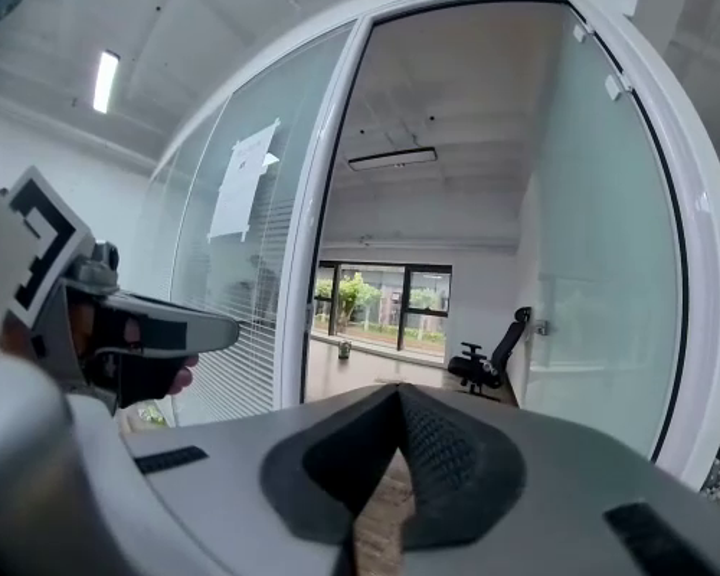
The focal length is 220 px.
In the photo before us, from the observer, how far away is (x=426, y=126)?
233.1 centimetres

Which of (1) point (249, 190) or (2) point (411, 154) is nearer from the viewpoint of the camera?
(1) point (249, 190)

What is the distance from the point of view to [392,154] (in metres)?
2.338

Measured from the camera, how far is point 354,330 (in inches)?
181.18

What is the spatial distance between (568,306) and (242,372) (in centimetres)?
124.9

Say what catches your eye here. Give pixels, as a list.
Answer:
- door (605, 303)

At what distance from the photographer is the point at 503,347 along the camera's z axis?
6.167 ft

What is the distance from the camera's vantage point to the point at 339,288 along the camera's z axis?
4902mm

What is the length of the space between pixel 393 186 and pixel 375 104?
181.2 cm

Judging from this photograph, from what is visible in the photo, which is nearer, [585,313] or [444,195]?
[585,313]

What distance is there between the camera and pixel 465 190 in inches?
125.15

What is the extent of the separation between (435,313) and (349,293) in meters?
1.917

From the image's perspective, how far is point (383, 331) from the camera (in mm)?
4263

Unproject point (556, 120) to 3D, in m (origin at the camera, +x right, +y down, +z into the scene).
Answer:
(0.900, -0.807, 0.607)

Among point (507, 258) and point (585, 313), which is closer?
point (585, 313)

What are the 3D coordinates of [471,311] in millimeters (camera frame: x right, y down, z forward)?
(1762, 394, 3157)

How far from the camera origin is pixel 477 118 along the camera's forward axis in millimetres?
1976

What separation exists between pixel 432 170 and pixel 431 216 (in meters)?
0.785
